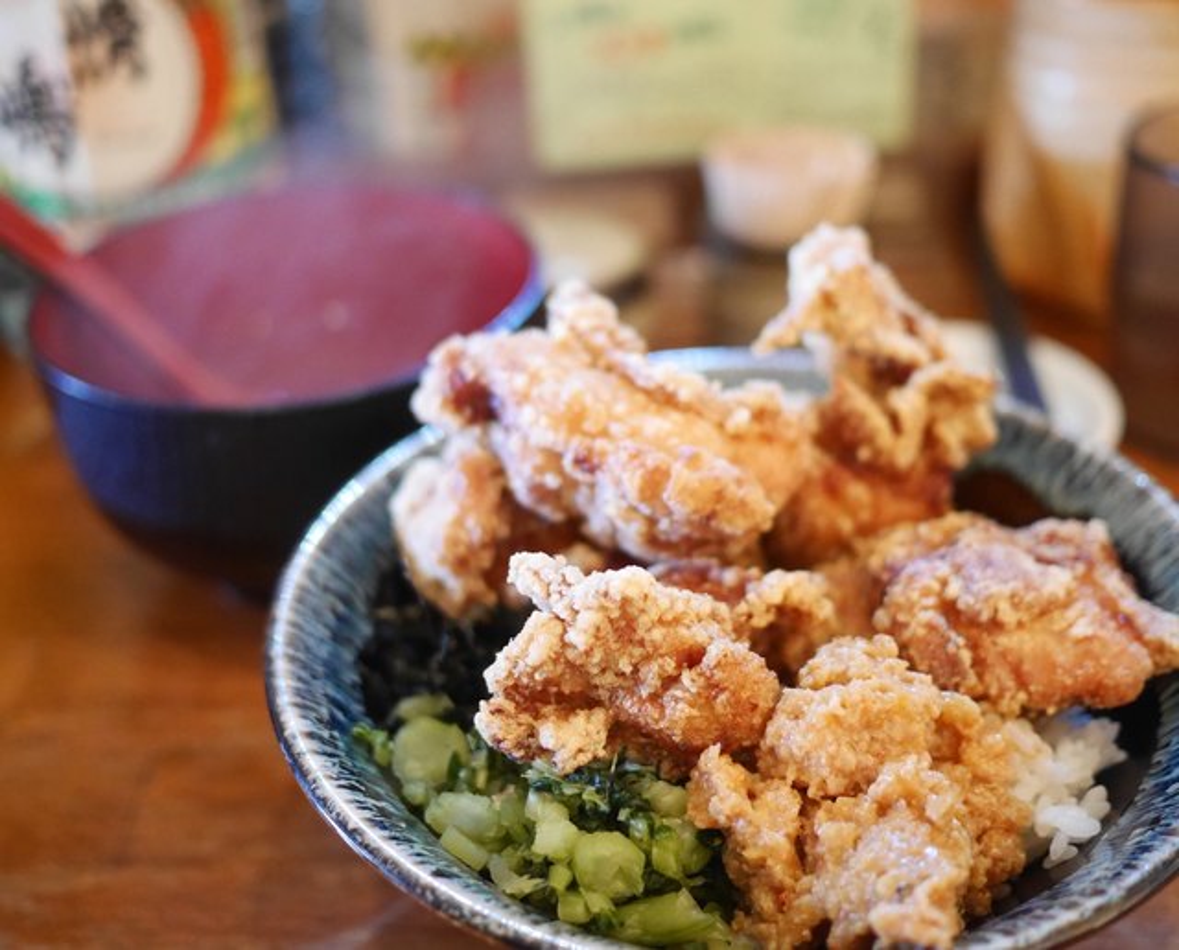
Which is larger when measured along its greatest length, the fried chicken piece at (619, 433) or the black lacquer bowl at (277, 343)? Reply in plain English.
Probably the black lacquer bowl.
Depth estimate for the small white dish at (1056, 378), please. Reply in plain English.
It's about 0.482 meters away.
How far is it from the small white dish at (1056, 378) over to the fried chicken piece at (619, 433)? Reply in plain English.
My estimate is 0.184 meters.
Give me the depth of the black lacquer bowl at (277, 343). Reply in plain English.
Estimated at 0.497 meters.
